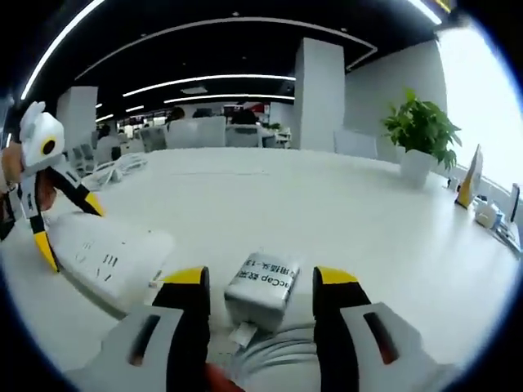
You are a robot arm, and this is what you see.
the charger at column 261, row 285 vs the spot at column 176, row 238 farther: The spot at column 176, row 238.
far object the spot at column 329, row 163 vs the spot at column 154, row 257: The spot at column 329, row 163.
the spot at column 388, row 260 distance to camera: 139 millimeters.
the spot at column 395, row 224 depth value: 209 millimeters.
lens-to-spot at column 219, row 215 distance: 228 millimeters.
distance between the spot at column 154, row 257 and the charger at column 261, row 285: 117 millimeters.
the spot at column 128, row 267 distance from viewpoint: 117 millimeters.
